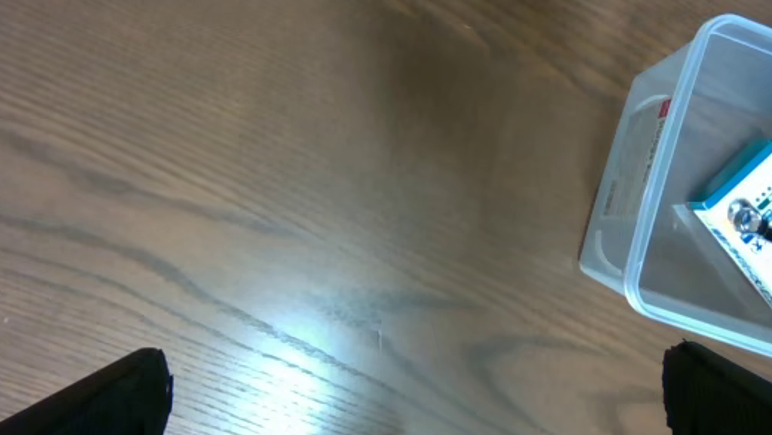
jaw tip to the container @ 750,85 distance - 0.365 m
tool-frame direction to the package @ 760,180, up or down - down
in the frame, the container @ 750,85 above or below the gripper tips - above
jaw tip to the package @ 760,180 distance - 0.354 m
